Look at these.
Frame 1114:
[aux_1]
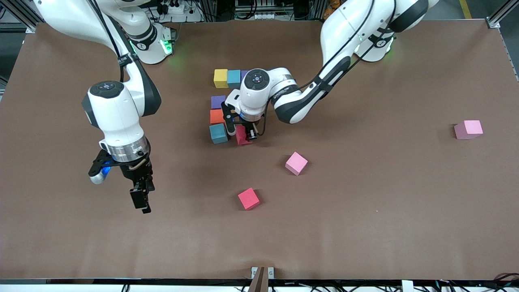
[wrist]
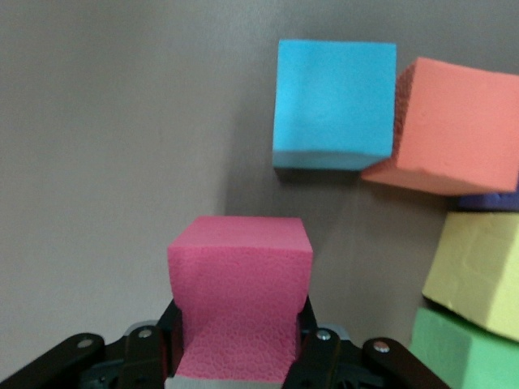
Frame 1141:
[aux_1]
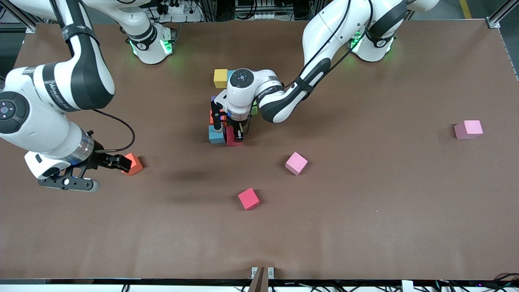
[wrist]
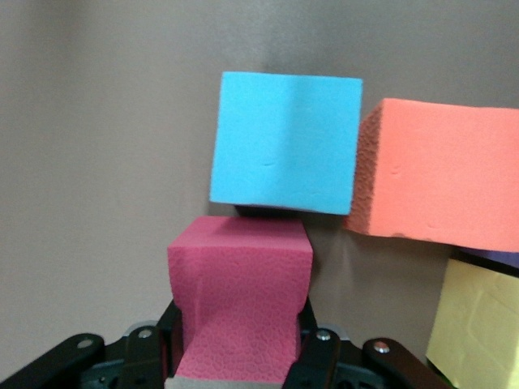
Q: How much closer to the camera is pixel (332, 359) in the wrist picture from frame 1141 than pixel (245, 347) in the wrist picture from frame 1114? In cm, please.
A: 3.0
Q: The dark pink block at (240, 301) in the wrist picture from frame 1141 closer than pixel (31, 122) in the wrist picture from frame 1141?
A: Yes
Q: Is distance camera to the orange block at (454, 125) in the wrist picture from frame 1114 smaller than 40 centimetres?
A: Yes
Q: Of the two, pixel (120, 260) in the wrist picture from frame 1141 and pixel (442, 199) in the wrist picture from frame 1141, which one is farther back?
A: pixel (120, 260) in the wrist picture from frame 1141
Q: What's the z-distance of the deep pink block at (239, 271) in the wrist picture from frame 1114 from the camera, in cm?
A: 12.4
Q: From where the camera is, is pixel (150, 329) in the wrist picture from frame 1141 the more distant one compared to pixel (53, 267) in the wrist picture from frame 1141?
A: No
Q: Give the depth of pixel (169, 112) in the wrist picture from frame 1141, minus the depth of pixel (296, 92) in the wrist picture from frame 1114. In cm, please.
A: 4.0
